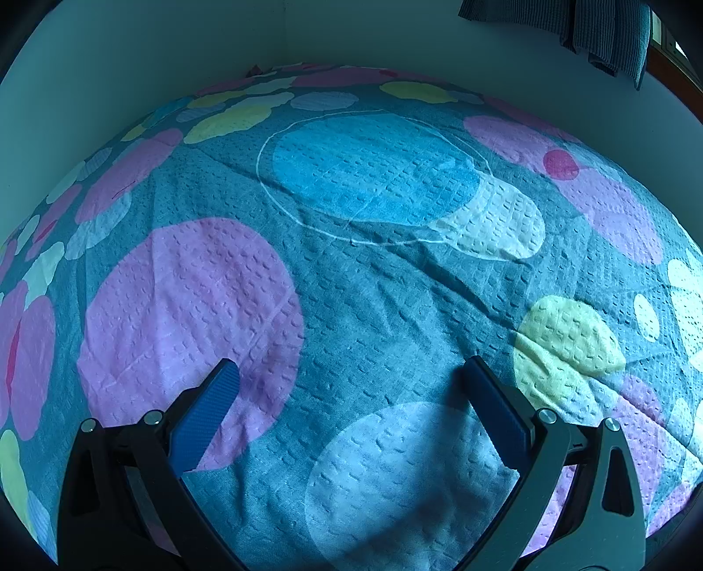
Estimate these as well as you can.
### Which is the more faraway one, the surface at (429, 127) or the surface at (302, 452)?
The farther one is the surface at (429, 127).

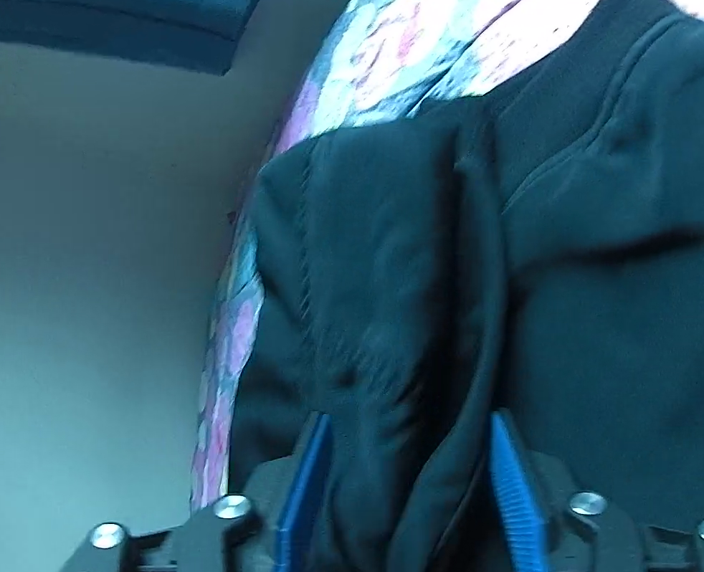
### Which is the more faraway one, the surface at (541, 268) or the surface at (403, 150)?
The farther one is the surface at (403, 150).

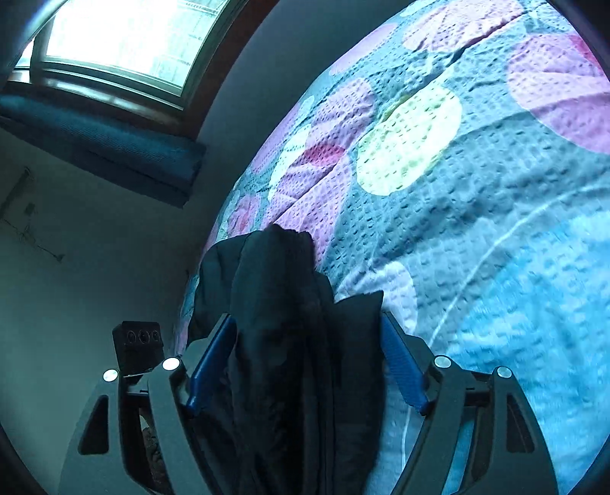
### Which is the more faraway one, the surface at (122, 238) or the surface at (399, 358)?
The farther one is the surface at (122, 238).

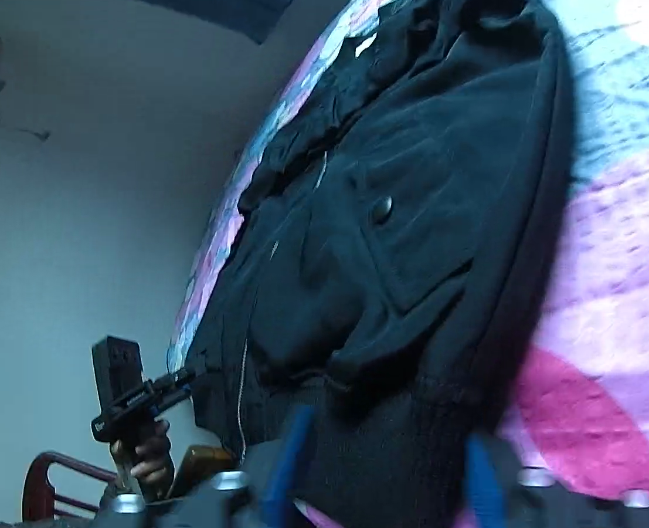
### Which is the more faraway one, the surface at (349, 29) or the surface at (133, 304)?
The farther one is the surface at (133, 304).

